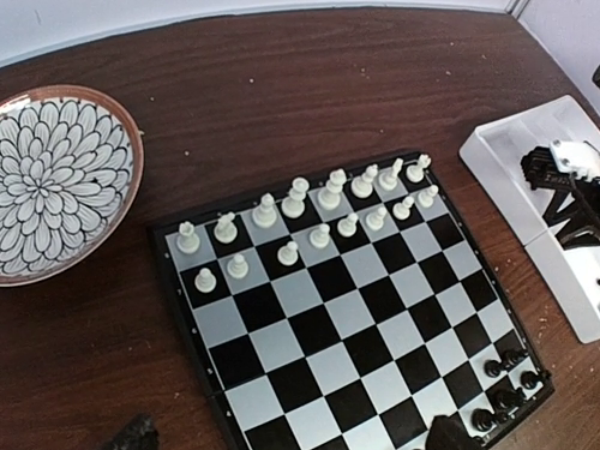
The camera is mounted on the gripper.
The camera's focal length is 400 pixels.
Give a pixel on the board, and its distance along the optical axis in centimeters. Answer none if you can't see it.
[339, 316], 30.6 cm
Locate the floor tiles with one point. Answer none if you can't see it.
none
